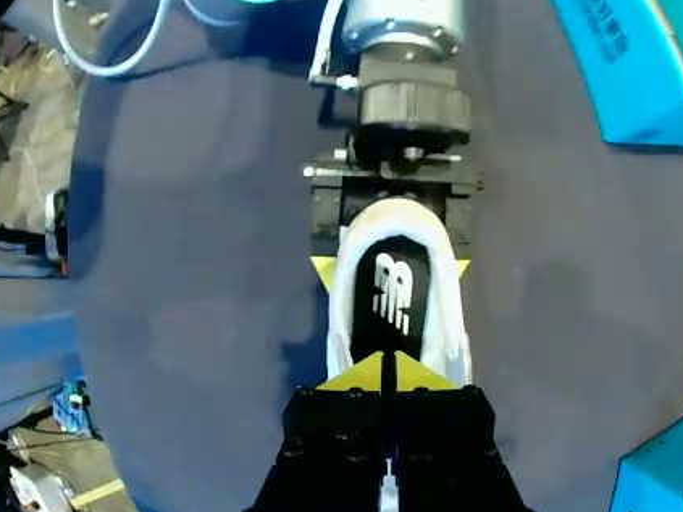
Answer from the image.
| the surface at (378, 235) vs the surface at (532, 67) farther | The surface at (532, 67). |
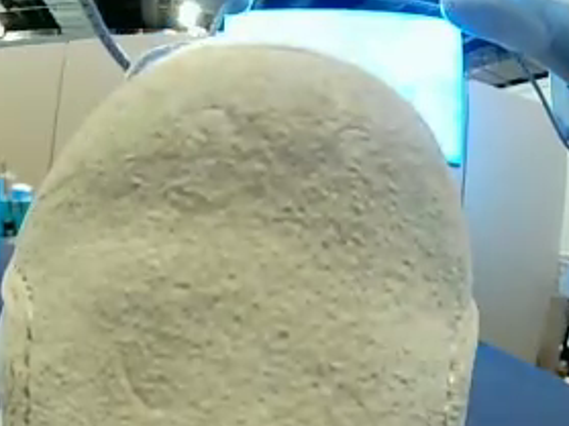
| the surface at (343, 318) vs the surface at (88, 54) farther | The surface at (88, 54). |
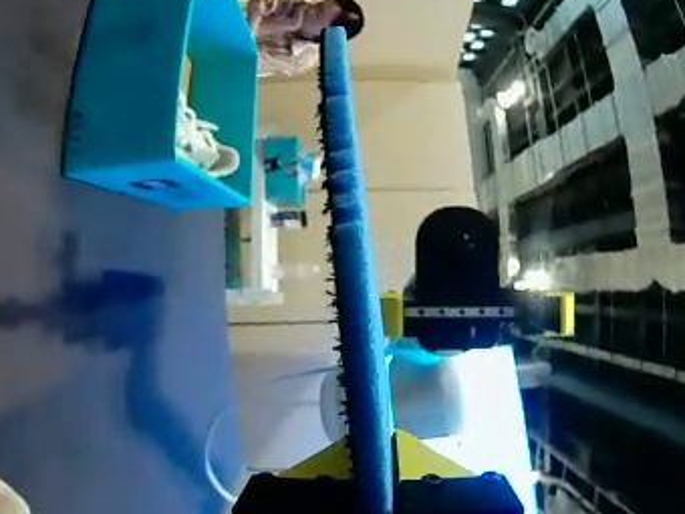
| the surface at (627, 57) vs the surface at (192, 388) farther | The surface at (627, 57). |
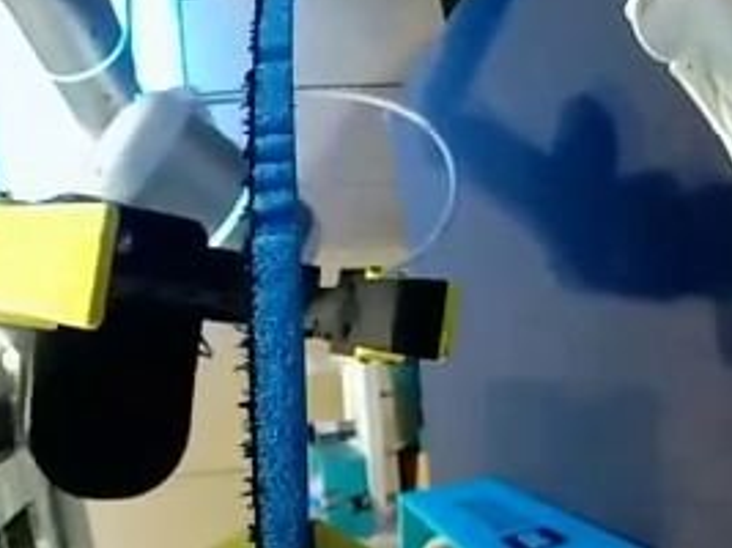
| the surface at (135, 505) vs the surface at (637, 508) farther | The surface at (135, 505). |
